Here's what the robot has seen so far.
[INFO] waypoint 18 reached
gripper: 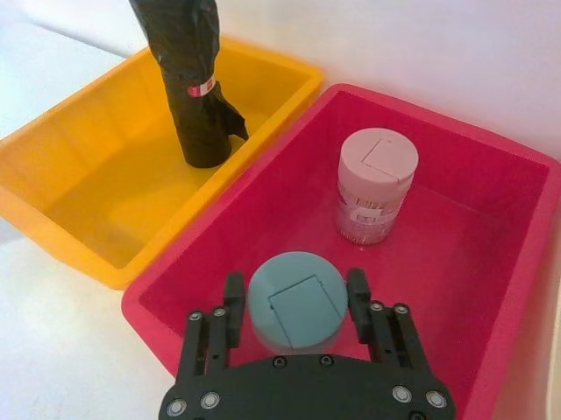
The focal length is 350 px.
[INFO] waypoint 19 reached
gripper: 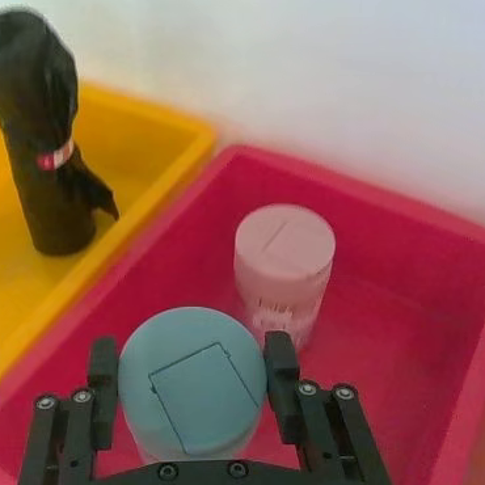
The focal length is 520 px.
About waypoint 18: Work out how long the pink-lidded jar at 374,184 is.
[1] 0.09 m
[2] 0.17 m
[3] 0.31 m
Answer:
[1]
